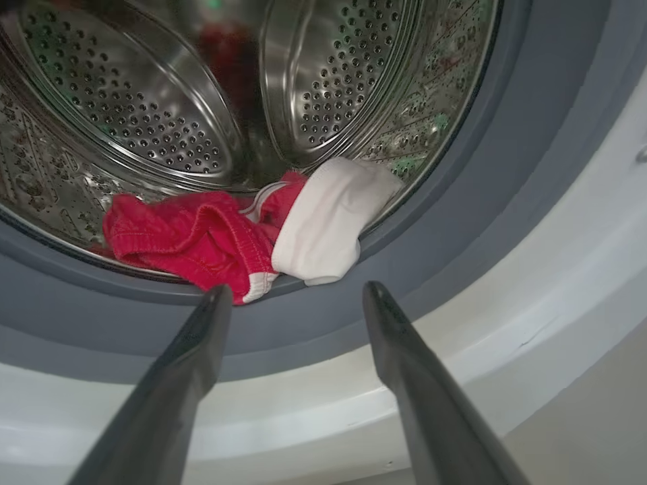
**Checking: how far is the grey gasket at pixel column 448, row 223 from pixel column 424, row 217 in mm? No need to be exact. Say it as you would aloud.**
Nineteen millimetres

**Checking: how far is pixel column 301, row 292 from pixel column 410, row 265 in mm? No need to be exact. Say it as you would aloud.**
Seventy-four millimetres

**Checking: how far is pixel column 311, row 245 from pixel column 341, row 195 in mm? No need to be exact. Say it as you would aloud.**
Thirty-eight millimetres

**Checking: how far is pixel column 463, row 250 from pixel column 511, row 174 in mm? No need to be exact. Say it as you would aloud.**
Forty-six millimetres

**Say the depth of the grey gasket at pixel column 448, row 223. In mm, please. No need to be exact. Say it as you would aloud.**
Two hundred one millimetres

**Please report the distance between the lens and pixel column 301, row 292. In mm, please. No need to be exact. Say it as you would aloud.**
Two hundred twenty-four millimetres

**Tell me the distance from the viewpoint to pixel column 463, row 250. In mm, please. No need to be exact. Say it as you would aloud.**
One hundred eighty-seven millimetres

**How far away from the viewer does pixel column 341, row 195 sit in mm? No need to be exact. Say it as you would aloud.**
Two hundred eighteen millimetres

